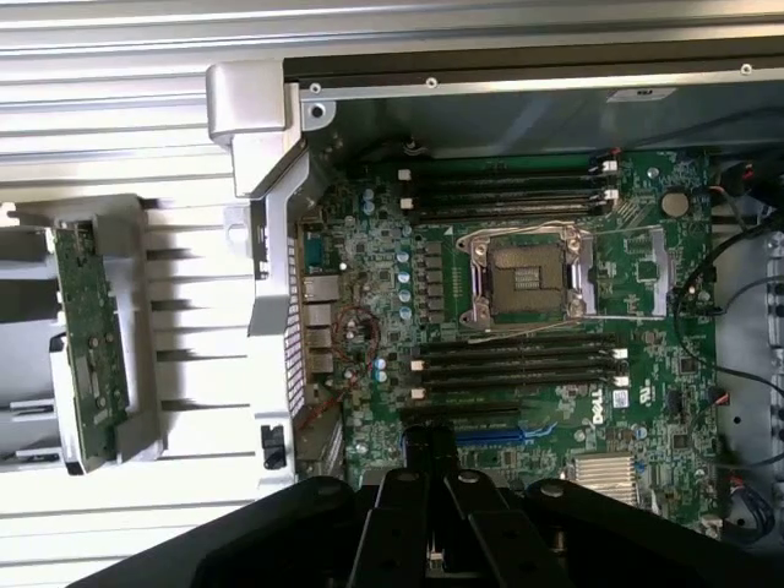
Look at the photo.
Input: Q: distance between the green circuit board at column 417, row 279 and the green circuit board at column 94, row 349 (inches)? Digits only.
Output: 8.9
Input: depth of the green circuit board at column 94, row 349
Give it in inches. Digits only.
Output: 12.6
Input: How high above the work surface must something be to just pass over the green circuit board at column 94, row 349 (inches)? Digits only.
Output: 3.0
